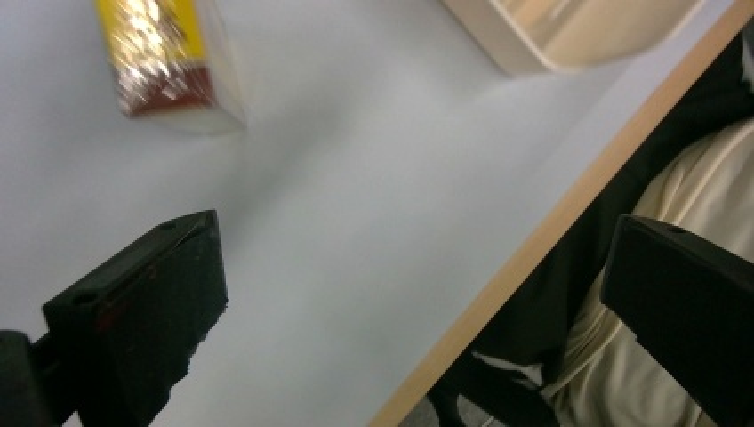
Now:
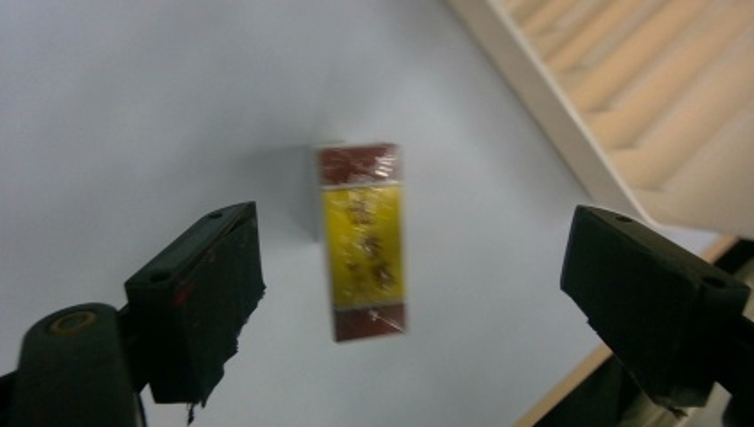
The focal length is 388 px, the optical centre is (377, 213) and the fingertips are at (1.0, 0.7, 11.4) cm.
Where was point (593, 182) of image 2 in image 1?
[495, 44]
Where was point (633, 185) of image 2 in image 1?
[536, 37]
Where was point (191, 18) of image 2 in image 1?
out of view
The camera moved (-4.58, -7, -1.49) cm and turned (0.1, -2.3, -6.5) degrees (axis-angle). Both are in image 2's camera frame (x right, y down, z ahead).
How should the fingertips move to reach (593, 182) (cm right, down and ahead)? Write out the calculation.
In image 1: (495, 44)
Lens distortion: small
Without the rotation = (495, 44) rotated by (-0.1, 2.3, 6.5) degrees = (531, 58)
Shift in y = 58 - 182 = -124 px
Pixels from centre = 58 - 213 = -155 px
Depth = (focal length * move down - pixels from centre * move ahead) / shift = (388 * (-7) - (-155) * (-1.49)) / (-124) = (-2716 - 230.95) / (-124) = -2946.95 / (-124) = 23.8 cm
Right of the camera ~ 13.4 cm
Down from the camera ~ -2.0 cm
From the fingertips = (right, down, depth) - fingertips = (13.4, -2.0, 23.8) - (1.0, 0.7, 11.4) = (12.4, -2.7, 12.4) cm
Between the fingers? no
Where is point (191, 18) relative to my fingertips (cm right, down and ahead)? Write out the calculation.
In image 1: out of view, so can't triangulate
Depth by eye ~ 20.3 cm
Right of the camera ~ -9.9 cm
Down from the camera ~ -10.3 cm
From the fingertips = (right, down, depth) - fingertips = (-9.9, -10.3, 20.3) - (1.0, 0.7, 11.4) = (-10.9, -11.0, 8.9) cm
Between the fingers? no
